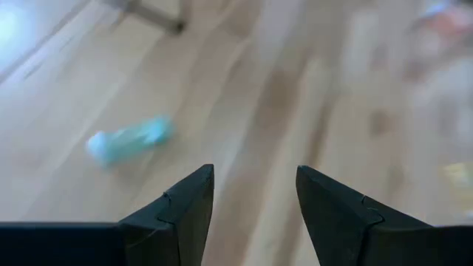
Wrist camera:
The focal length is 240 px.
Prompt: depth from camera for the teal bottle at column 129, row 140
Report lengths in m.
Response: 0.221 m

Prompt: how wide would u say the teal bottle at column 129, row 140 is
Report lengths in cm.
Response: 2.8 cm

